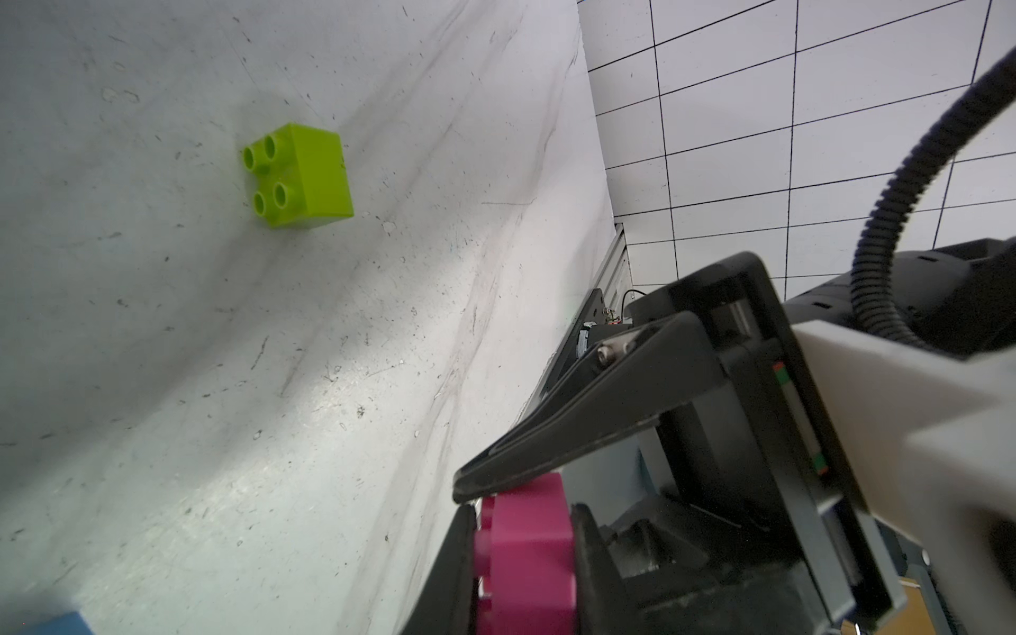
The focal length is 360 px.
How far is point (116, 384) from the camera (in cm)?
11.1
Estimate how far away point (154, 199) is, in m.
0.12
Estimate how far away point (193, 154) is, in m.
0.13
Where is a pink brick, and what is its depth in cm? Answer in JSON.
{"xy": [526, 555], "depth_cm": 8.0}
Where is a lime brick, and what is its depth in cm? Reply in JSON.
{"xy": [299, 176], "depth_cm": 13.4}
